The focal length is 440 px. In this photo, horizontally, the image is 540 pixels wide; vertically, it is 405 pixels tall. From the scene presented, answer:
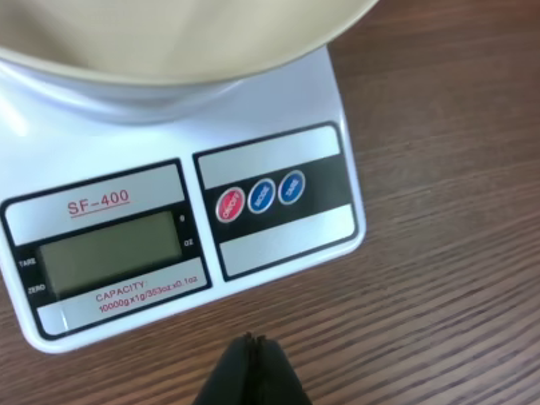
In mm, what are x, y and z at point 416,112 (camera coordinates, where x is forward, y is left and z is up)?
(236, -79, 48)

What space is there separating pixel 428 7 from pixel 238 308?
0.631 ft

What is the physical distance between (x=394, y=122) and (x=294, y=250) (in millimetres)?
93

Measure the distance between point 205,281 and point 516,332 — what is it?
188 millimetres

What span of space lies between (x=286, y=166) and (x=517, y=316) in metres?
0.17

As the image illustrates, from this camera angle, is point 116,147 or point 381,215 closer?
point 116,147

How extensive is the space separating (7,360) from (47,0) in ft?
0.45

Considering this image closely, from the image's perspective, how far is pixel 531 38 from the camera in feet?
0.87

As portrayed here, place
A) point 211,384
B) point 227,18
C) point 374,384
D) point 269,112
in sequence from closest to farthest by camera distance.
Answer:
point 211,384 < point 227,18 < point 269,112 < point 374,384

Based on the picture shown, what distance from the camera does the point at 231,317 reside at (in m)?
0.20

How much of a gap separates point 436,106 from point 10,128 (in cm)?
20.6

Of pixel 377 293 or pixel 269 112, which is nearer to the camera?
pixel 269 112

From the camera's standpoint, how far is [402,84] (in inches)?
9.22

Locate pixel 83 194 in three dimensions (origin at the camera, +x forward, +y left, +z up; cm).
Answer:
(16.1, 7.0, 0.3)

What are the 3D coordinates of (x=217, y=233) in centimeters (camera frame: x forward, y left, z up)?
(18.0, 2.2, -1.3)

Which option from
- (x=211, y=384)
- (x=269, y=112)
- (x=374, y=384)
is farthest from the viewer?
(x=374, y=384)

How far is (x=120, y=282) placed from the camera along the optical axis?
168 millimetres

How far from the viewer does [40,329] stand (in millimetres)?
158

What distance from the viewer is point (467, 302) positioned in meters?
0.24

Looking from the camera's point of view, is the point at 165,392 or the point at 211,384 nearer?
the point at 211,384

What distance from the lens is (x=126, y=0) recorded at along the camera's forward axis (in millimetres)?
157

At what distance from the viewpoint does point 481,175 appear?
0.25 metres

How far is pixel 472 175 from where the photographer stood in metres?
0.25
